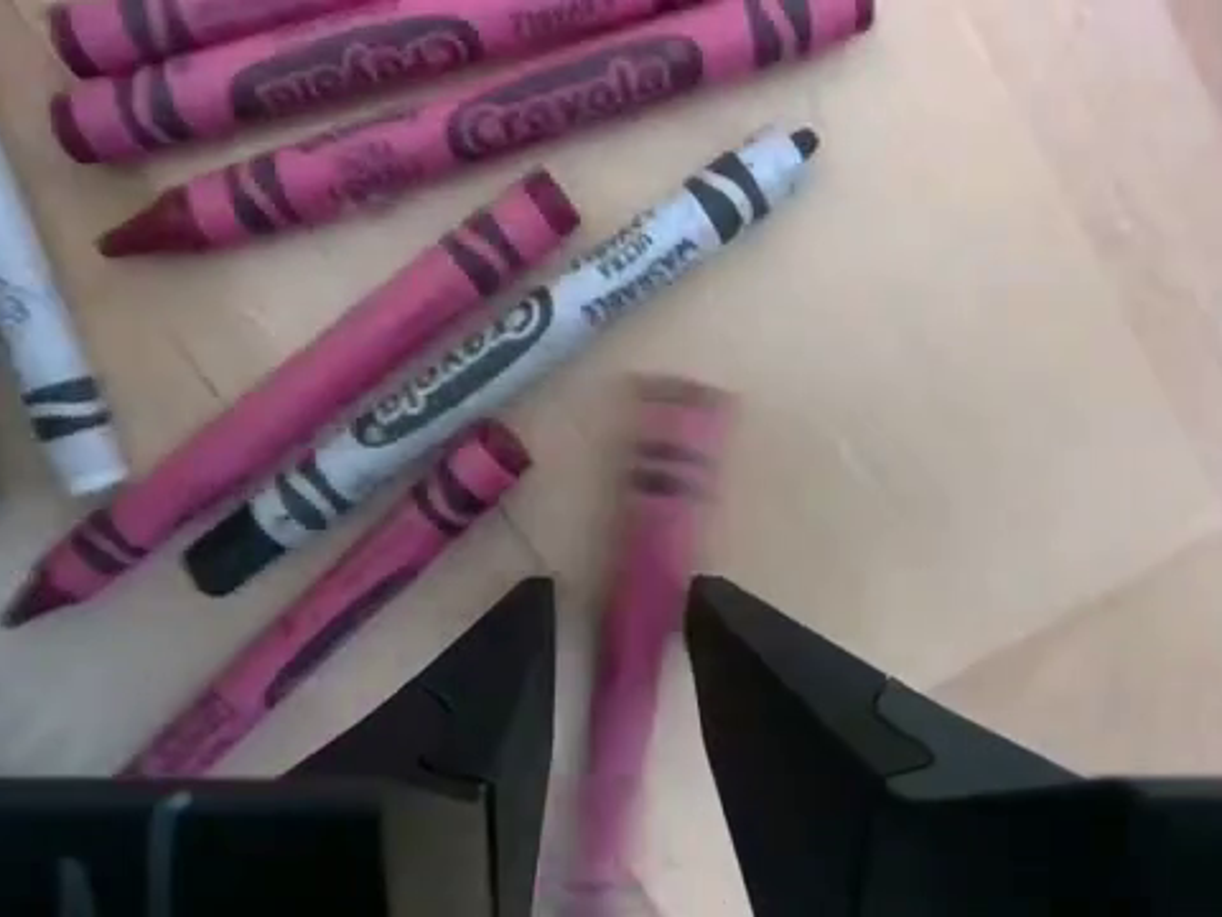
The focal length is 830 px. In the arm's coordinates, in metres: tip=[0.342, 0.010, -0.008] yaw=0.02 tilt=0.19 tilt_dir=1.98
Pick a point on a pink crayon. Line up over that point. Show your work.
Pink crayon: at (484, 462)
Going straight down, the gripper lands at: (638, 605)
Gap right in the image ~ -0.020 m
Gap up in the image ~ 0.020 m
Image right, in the arm's axes = (cos(yaw), sin(yaw)) = (cos(0.02), sin(0.02)) = (1.000, 0.020)
Image up, in the arm's axes = (-sin(yaw), cos(yaw)) = (-0.020, 1.000)
Move = gap right * image right + gap up * image up = -0.020 * (1.000, 0.020) + 0.020 * (-0.020, 1.000) = (-0.020, 0.020) m
Target = tip + move = (0.342, 0.010) + (-0.020, 0.020) = (0.322, 0.030) m
Distance to move = sqrt((-0.020)**2 + 0.020**2) = 0.028 m
Lined up before the move (within 0.02 m)? 0.028 >= 0.02, so no
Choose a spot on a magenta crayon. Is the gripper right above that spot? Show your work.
Magenta crayon: at (512, 233)
Going straight down, the gripper lands at: (638, 605)
Gap right in the image ~ -0.016 m
Gap up in the image ~ 0.046 m
Image right, in the arm's axes = (cos(yaw), sin(yaw)) = (cos(0.02), sin(0.02)) = (1.000, 0.020)
Image up, in the arm's axes = (-sin(yaw), cos(yaw)) = (-0.020, 1.000)
Move = gap right * image right + gap up * image up = -0.016 * (1.000, 0.020) + 0.046 * (-0.020, 1.000) = (-0.017, 0.046) m
Target = tip + move = (0.342, 0.010) + (-0.017, 0.046) = (0.325, 0.056) m
Distance to move = sqrt((-0.017)**2 + 0.046**2) = 0.049 m
Lined up (within 0.02 m)? 0.049 >= 0.02, so no
